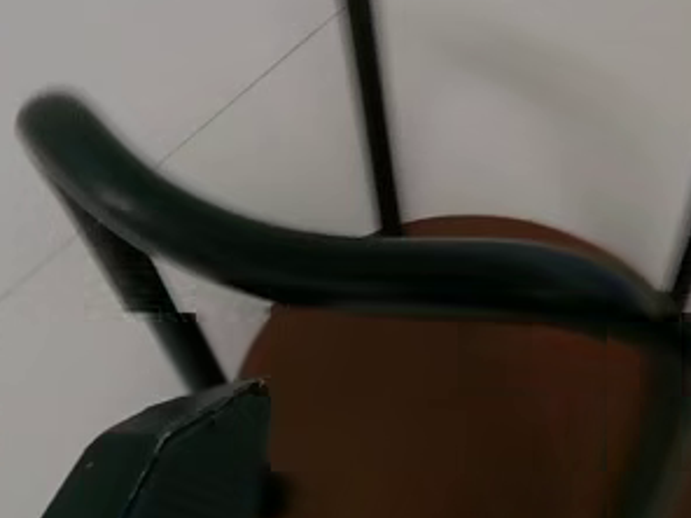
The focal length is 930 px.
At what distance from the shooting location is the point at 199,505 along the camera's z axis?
0.278 ft

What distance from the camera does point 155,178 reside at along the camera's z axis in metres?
0.095

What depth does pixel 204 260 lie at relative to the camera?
90mm

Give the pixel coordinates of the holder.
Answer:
(491, 472)

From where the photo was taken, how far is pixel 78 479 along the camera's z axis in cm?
7.7
